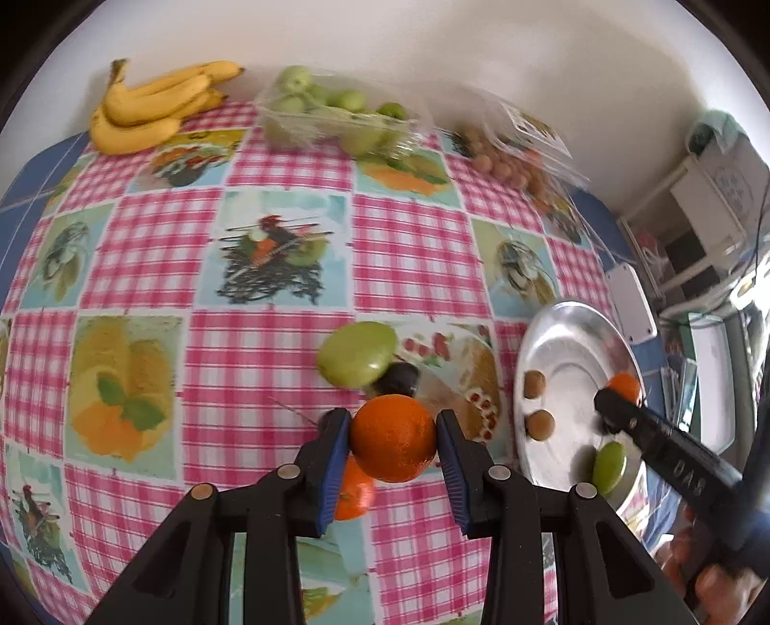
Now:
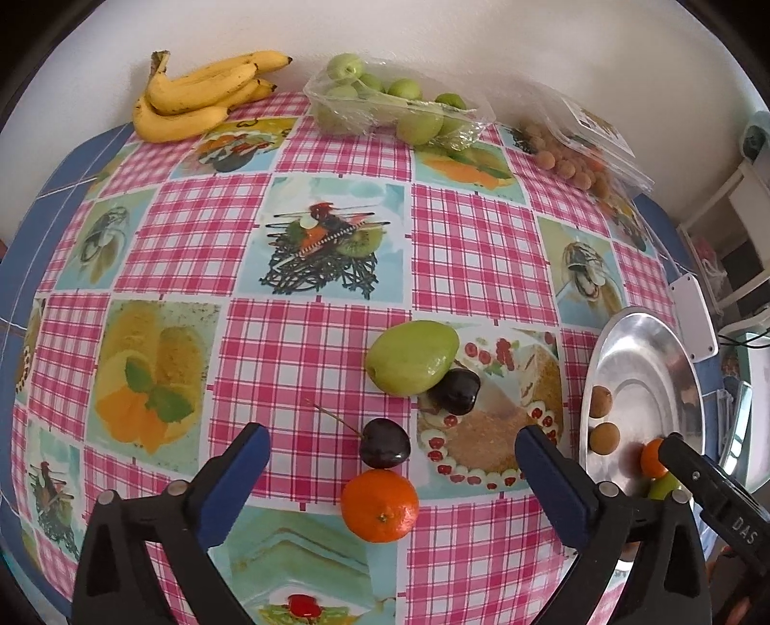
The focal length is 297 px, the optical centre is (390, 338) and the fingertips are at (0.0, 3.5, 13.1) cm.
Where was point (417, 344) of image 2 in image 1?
[360, 343]
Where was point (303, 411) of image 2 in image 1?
[264, 409]
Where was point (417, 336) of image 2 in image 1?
[359, 336]
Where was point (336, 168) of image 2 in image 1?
[283, 181]
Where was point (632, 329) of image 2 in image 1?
[563, 317]
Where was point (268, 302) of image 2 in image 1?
[225, 312]
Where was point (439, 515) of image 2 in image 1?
[395, 493]
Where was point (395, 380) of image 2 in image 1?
[343, 375]
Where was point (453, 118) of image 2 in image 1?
[393, 130]
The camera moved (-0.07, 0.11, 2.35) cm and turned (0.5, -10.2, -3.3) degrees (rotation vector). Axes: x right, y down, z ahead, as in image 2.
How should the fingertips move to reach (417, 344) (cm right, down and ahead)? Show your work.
In image 1: (360, 343)
Lens distortion: small
With the camera's turn undone = (360, 343) rotated by (-0.5, 10.2, 3.3) degrees = (413, 345)
Parallax in x = 413 - 417 = -4 px, too small to triangulate
Depth ≈ 15.5 cm
Right of the camera = (x - centre x) × depth / focal length = (417 - 390) × 15.5 / 297 = 1.4 cm
Down from the camera = (y - centre y) × depth / focal length = (344 - 338) × 15.5 / 297 = 0.3 cm
From the fingertips = (right, down, depth) - fingertips = (1.4, 0.3, 15.5) - (0.0, 3.5, 13.1) = (1.4, -3.2, 2.4) cm
Between the fingers? no
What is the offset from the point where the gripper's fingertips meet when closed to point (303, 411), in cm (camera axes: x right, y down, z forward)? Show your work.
In image 1: (264, 409)
Lens distortion: too large to triangulate
Depth ≈ 16.6 cm
Right of the camera ≈ -5.1 cm
Down from the camera ≈ 4.3 cm
From the fingertips = (right, down, depth) - fingertips = (-5.1, 4.3, 16.6) - (0.0, 3.5, 13.1) = (-5.1, 0.8, 3.5) cm
Between the fingers? no
